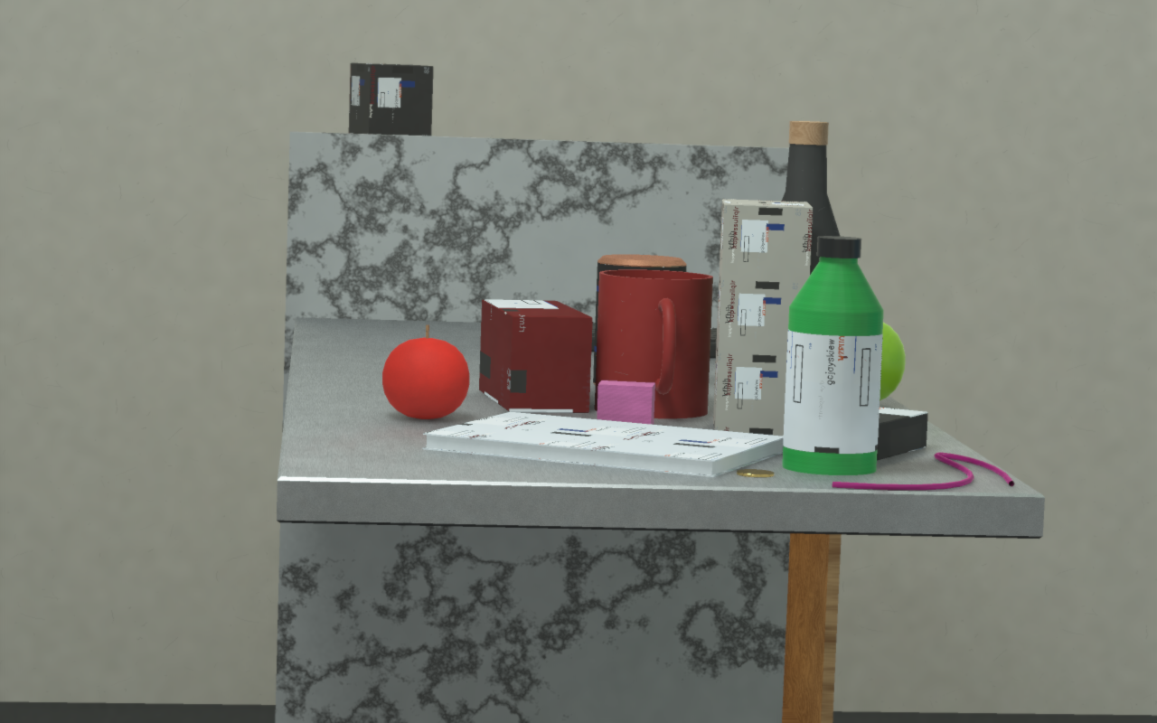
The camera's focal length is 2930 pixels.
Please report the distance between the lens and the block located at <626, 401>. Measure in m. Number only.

2.18

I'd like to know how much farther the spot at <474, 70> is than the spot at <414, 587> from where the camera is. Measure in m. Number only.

1.74

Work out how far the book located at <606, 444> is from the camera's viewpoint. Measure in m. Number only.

2.01

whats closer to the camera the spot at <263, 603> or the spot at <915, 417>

spot at <915, 417>

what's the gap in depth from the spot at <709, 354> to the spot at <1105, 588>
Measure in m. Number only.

2.66

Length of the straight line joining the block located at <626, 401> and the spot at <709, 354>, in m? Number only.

0.13

